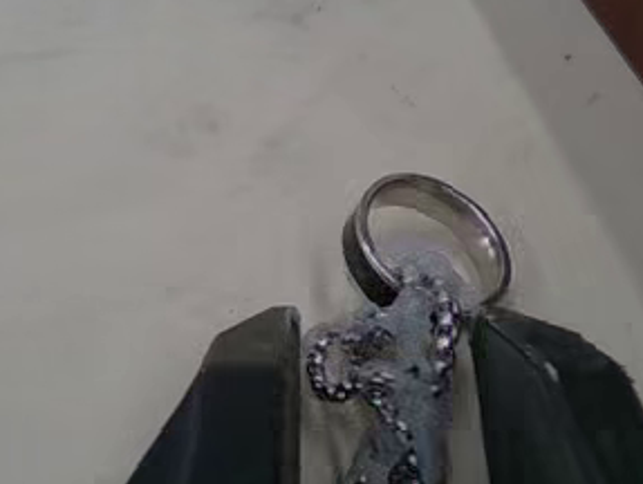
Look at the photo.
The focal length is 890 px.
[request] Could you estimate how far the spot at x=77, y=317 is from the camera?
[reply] About 0.112 meters
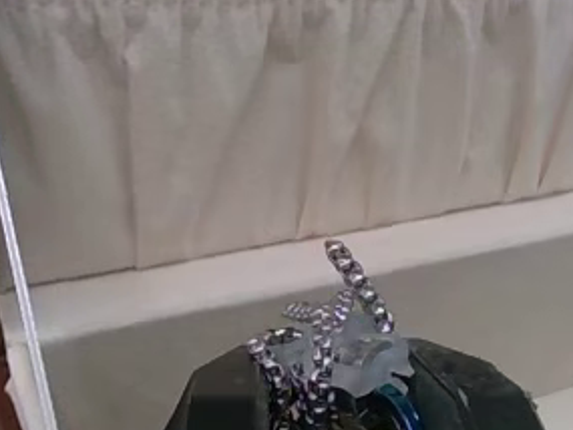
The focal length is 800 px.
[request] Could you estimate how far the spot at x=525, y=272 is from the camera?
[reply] About 0.181 meters
